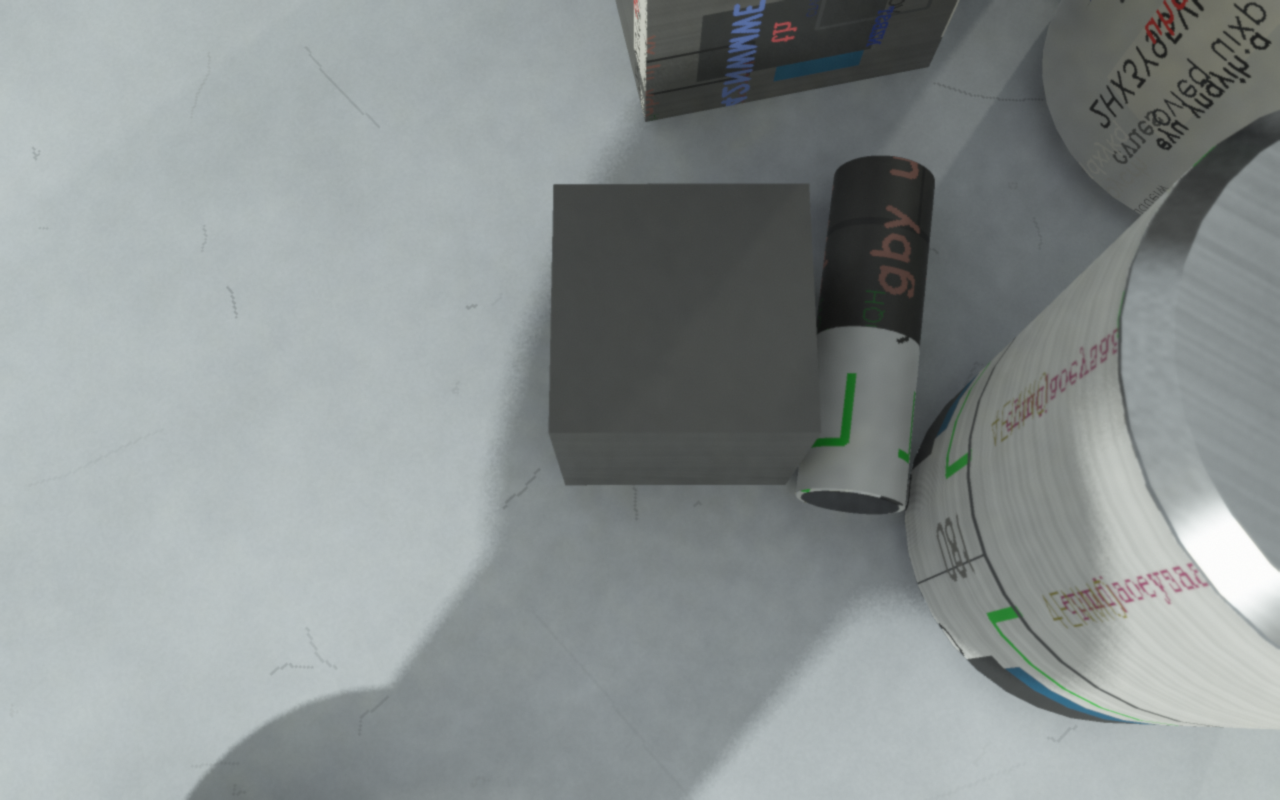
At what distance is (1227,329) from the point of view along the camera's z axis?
11.9 centimetres

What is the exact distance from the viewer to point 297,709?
0.21m

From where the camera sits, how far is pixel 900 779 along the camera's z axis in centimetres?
21.1

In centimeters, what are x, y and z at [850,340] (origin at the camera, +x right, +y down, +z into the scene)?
(4.1, -1.1, 21.3)

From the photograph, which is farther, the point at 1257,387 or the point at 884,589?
the point at 884,589

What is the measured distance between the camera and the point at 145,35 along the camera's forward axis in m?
0.25

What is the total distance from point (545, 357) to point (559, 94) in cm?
6.2

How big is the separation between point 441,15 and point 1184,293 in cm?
18.8

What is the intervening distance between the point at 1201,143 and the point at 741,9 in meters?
0.09

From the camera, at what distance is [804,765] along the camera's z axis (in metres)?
0.21

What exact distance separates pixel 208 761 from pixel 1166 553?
17.5 cm

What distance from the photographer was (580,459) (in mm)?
202

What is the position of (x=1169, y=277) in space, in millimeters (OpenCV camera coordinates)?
(58, -13, 121)

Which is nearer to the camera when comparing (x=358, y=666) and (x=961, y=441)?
(x=961, y=441)

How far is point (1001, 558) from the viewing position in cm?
16.8

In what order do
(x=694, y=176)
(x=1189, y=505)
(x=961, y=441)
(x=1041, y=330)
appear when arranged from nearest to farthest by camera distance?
(x=1189, y=505) < (x=1041, y=330) < (x=961, y=441) < (x=694, y=176)

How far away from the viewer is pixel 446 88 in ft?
0.82

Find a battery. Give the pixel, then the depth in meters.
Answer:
(869, 335), 0.212 meters
